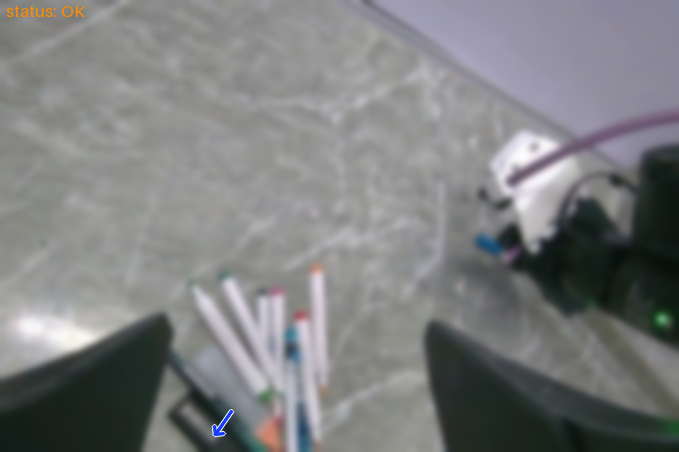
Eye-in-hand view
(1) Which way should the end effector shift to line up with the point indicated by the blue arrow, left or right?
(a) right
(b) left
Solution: b
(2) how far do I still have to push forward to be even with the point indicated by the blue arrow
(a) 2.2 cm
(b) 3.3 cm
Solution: b
